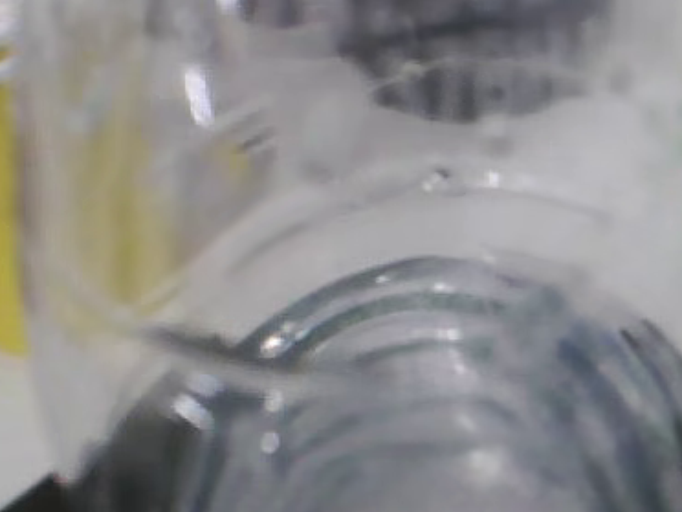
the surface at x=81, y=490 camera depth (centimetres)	9
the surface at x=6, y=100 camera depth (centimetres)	16
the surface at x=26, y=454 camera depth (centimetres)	18
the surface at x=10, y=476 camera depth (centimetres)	18
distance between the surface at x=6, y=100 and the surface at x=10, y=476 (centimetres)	7
